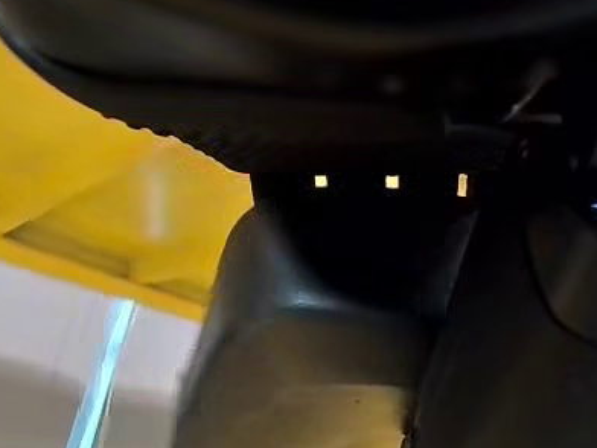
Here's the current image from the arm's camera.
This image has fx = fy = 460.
How far does the camera sit from the surface at (x=411, y=421) in centimeters? 8.2 cm.
How far does the camera sit from the surface at (x=252, y=233) in centimeters? 9.3 cm.
How far does the camera sit from the surface at (x=311, y=328) in centimeters? 7.8 cm.
How far does the camera sit from the surface at (x=469, y=314) in centimeters? 6.0 cm.
How far does the camera sit from the surface at (x=351, y=424) in centimeters? 8.9 cm.
How far does the camera sit from the surface at (x=340, y=112) in centimeters? 5.9 cm.
Is the separation between the surface at (x=384, y=179) and the camera under 4 cm? No.
Distance from the surface at (x=384, y=179) to the surface at (x=252, y=233) in centimeters? 2.8 cm.
